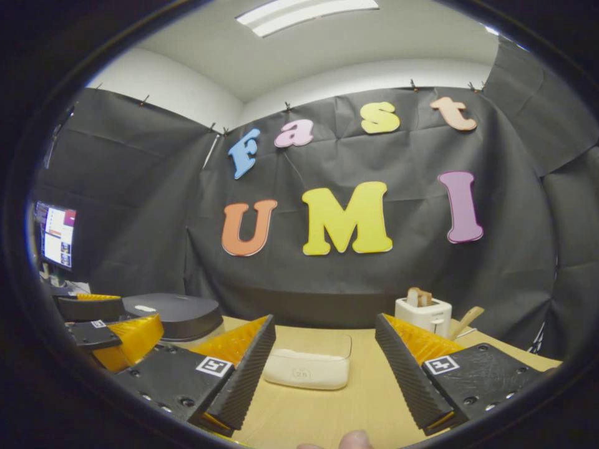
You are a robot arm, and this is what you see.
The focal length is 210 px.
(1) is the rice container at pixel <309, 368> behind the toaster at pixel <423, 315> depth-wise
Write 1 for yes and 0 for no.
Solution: 0
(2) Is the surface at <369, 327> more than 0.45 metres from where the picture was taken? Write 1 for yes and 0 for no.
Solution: 1
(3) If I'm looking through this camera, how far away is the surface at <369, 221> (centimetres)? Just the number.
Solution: 76.5
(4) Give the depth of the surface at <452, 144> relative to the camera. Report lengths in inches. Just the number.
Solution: 25.9
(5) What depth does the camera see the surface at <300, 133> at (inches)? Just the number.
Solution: 41.4
